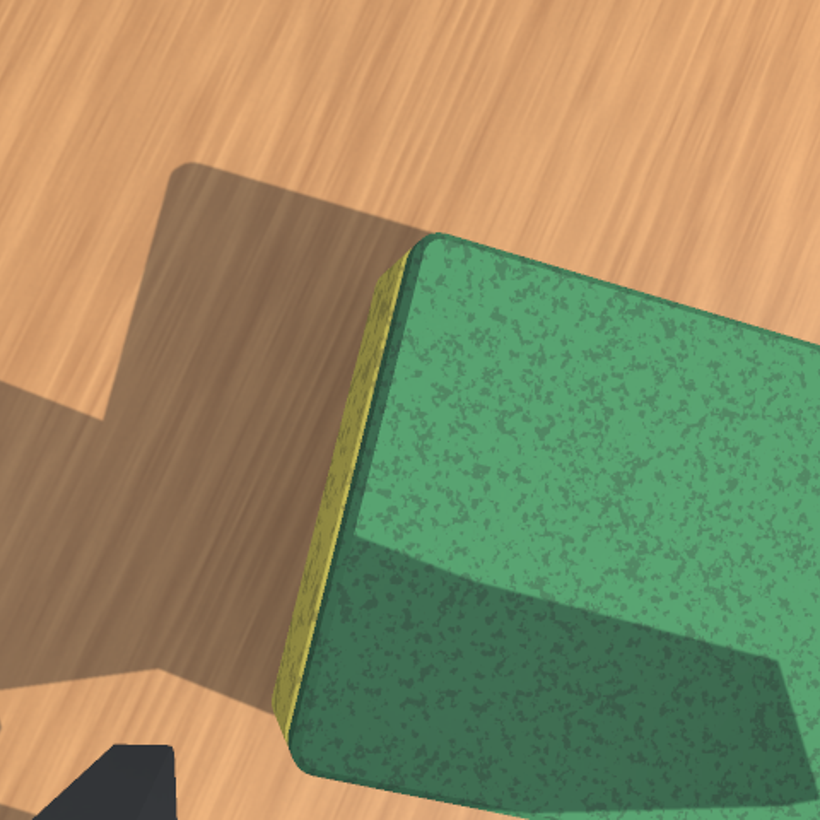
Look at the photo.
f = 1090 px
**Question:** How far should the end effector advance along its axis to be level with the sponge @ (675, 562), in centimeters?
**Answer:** 1.5 centimeters.

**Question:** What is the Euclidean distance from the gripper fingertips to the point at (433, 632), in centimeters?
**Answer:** 2.4 centimeters.

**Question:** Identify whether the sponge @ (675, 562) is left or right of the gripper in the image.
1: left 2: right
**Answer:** 2

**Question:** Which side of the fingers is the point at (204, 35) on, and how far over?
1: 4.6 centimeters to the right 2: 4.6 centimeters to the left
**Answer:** 2

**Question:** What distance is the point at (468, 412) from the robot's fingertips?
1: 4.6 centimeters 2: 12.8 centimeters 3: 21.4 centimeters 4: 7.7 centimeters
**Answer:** 1

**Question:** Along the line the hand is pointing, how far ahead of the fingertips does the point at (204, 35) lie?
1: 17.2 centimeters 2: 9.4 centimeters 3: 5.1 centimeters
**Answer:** 3

